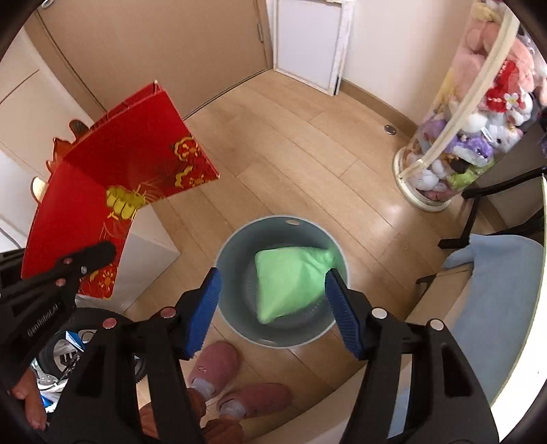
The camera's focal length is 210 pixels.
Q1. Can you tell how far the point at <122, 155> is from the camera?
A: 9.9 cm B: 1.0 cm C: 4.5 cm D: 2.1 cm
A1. A

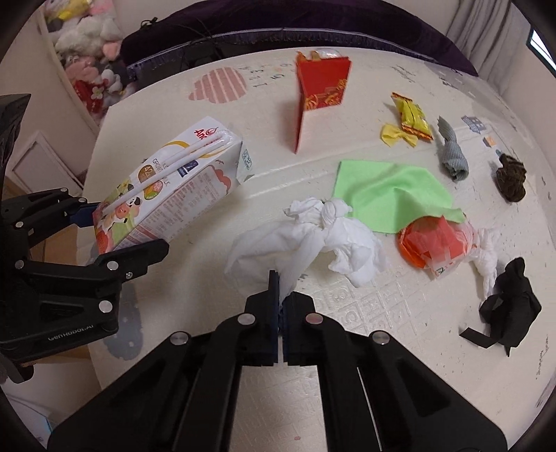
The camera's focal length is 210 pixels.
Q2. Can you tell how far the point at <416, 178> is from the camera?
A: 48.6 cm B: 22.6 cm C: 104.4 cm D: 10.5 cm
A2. B

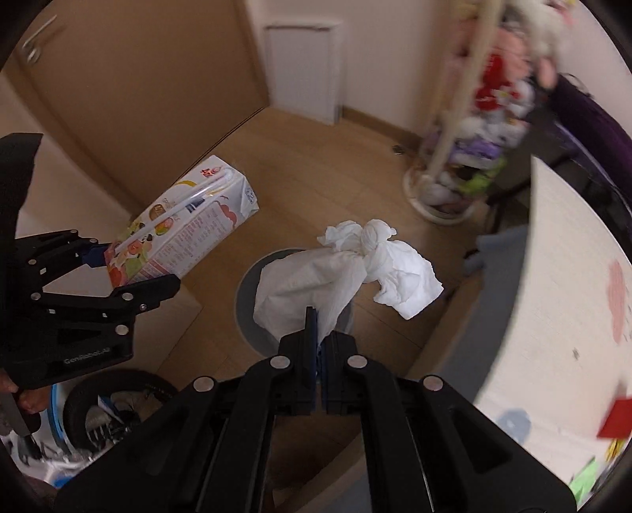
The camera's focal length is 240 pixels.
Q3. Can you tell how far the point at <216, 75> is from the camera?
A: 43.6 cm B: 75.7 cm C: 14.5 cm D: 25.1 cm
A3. B

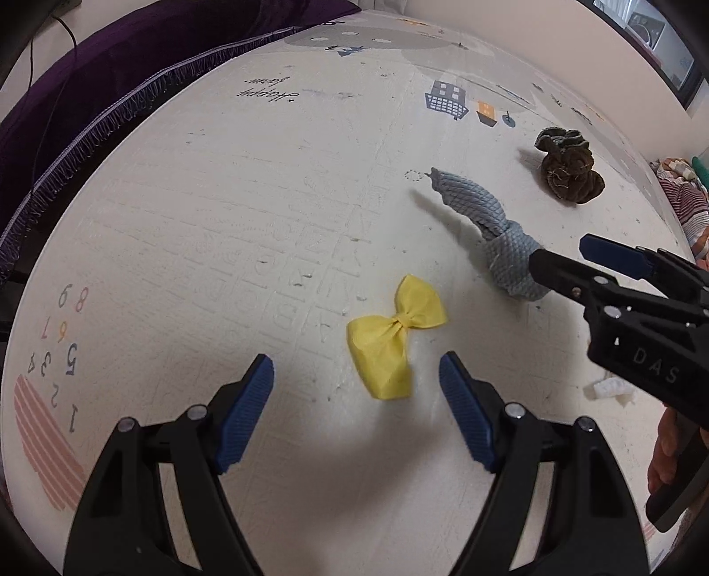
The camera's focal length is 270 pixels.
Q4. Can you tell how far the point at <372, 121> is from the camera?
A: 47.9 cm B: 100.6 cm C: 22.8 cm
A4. C

